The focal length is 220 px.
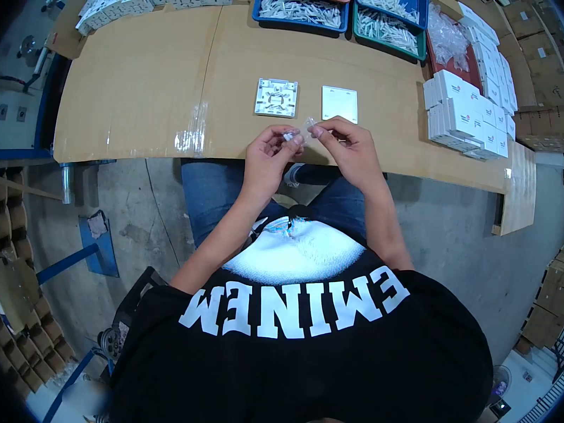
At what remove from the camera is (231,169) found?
51.0 centimetres

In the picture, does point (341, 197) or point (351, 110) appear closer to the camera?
point (351, 110)

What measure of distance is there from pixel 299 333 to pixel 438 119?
566 mm

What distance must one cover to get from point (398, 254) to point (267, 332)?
25.9 centimetres

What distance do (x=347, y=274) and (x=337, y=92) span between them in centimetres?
39.3

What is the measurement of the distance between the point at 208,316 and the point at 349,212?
358 millimetres

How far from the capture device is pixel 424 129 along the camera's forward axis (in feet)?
1.55

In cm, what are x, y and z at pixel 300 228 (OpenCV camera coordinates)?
(3.0, 2.8, 36.3)

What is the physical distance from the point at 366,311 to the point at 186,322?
0.25 m

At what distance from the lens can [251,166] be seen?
1.114ft

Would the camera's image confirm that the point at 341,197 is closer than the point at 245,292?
No

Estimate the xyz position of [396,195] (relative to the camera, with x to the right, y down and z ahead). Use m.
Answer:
(0.721, -0.097, 1.235)

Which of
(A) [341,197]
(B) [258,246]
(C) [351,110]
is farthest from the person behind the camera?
(A) [341,197]

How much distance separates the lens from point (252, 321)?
0.808 ft

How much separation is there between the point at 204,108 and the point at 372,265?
47.5cm

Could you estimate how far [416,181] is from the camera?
3.951ft

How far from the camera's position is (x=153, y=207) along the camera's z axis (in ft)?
3.73

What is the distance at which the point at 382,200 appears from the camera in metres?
0.31

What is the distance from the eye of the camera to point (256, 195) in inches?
13.31

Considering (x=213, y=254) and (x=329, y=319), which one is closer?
(x=329, y=319)

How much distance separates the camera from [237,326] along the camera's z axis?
0.23m

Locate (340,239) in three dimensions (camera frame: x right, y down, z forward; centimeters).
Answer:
(9.9, 4.8, 35.6)

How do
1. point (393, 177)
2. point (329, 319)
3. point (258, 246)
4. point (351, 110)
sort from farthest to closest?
point (393, 177) → point (351, 110) → point (258, 246) → point (329, 319)
